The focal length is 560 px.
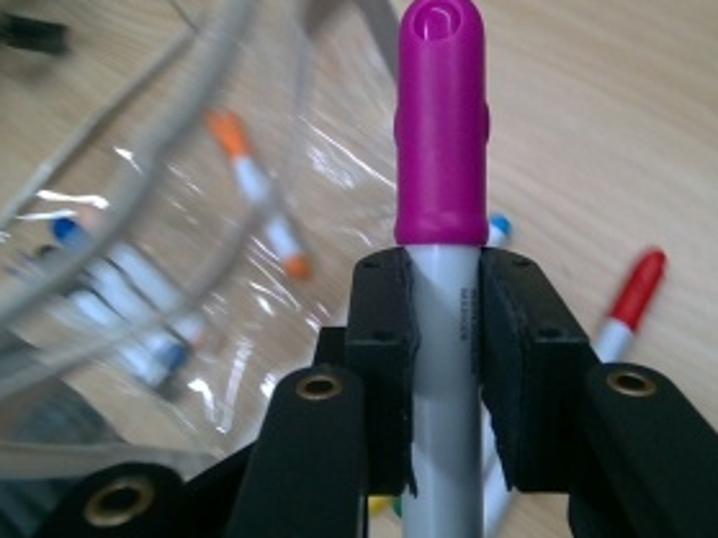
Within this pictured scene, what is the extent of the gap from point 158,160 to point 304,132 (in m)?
0.103

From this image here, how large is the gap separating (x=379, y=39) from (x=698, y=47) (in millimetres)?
248

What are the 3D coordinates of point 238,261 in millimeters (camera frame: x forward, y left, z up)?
(346, 73, 5)

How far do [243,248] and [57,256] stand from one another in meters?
0.117

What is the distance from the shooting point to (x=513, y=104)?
345 millimetres

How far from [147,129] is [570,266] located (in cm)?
29.5

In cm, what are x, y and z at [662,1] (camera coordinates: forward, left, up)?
(34.8, -19.9, 17.6)

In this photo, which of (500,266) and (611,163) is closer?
(500,266)

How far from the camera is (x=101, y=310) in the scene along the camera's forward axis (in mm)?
337

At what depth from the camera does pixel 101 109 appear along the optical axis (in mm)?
404

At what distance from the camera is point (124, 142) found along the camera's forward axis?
1.299ft

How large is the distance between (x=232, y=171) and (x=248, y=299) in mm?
90

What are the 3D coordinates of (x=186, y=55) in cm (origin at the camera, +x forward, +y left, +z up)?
(41.3, 12.5, 15.7)

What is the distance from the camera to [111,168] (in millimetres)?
391

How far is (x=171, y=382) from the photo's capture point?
327mm

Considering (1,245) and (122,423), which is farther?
(1,245)

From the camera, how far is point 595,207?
0.312 meters

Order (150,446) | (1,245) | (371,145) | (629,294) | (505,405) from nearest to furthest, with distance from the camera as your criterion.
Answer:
1. (505,405)
2. (629,294)
3. (150,446)
4. (371,145)
5. (1,245)

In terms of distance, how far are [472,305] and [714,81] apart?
31.6 cm

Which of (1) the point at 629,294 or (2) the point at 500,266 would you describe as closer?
(2) the point at 500,266

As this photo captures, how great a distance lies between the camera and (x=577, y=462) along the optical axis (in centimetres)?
7.4

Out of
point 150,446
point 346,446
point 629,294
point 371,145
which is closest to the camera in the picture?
point 346,446

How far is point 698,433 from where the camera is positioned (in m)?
0.059
